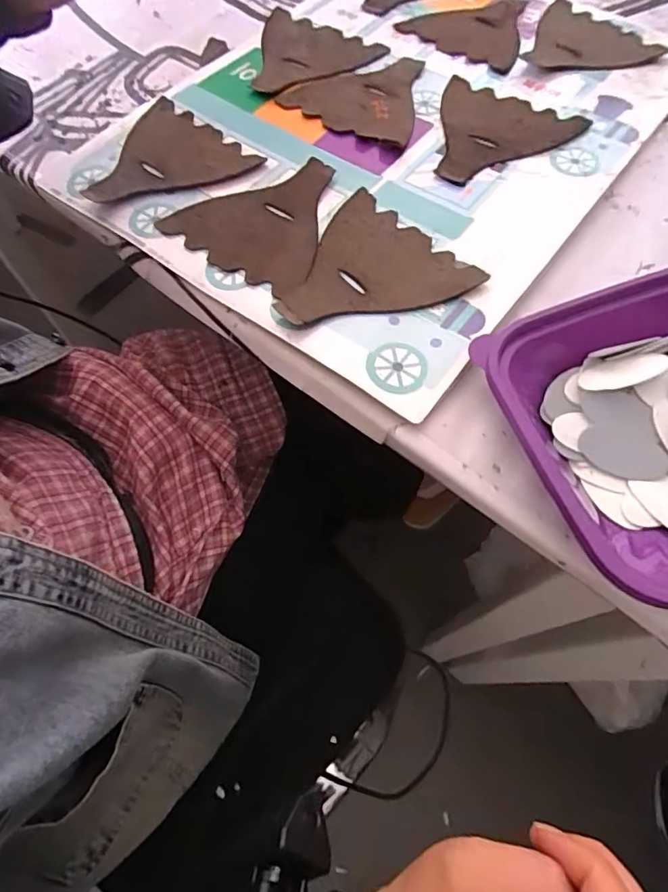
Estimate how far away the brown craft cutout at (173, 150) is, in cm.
42.9
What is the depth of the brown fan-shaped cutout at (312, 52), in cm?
50.2
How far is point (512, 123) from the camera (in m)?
0.443
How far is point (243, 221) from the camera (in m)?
0.394
